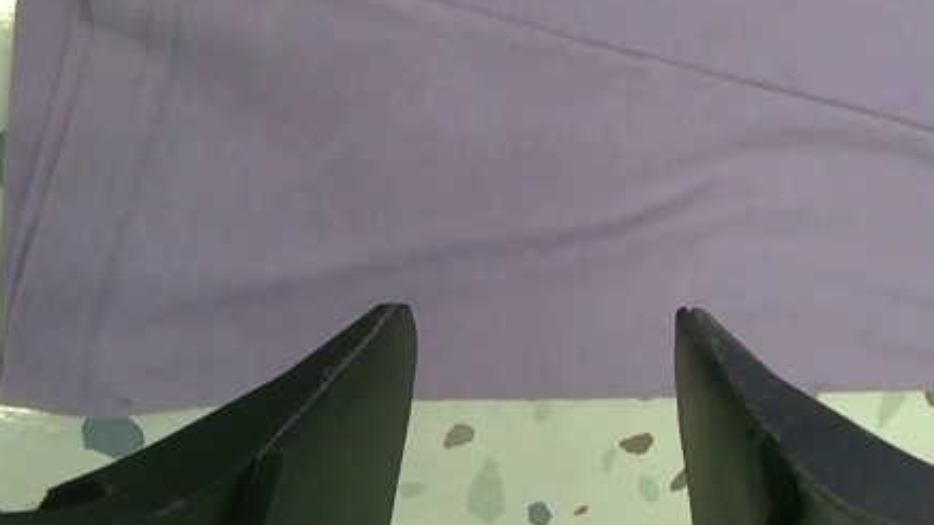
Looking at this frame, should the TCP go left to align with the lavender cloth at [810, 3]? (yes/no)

No

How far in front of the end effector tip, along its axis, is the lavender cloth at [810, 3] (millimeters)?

~177mm

